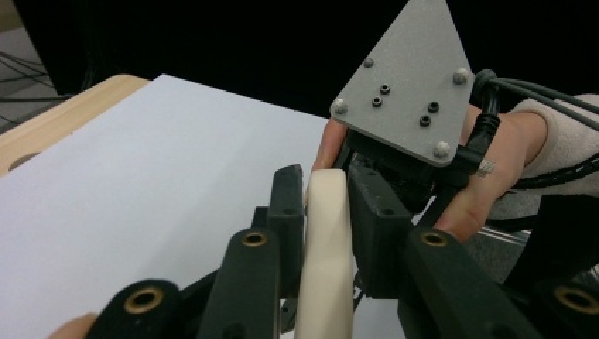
Query: Can you tell how far the surface at (377, 96) is from the camera?
1) 0.133 meters
2) 0.076 meters
Result: 1)
Query: From where the camera sits, does the surface at (387, 45) lie nearer than the surface at (43, 109)?
1) No
2) Yes
Result: 2)
Query: Figure out whether the surface at (171, 116) or the surface at (596, 149) is nearer the camera.
1) the surface at (596, 149)
2) the surface at (171, 116)
Result: 1)
Query: Between the surface at (413, 26) and the surface at (150, 89), how much farther out is the latter?
1) 0.360 meters
2) 0.181 meters
3) 0.091 meters
4) 0.715 meters
Result: 1)
